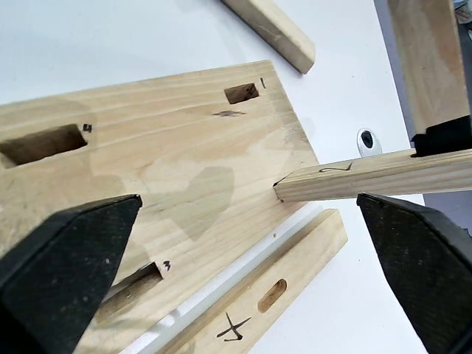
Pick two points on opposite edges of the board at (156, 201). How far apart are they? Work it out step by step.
True span ~ 14.5 cm
Opposite edges: (136, 82), (175, 307)
Span in the image = sqrt((175 - 136)**2 + (307 - 82)**2) = 228 px
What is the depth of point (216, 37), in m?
0.22
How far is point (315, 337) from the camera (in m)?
0.21
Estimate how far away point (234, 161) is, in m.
0.17
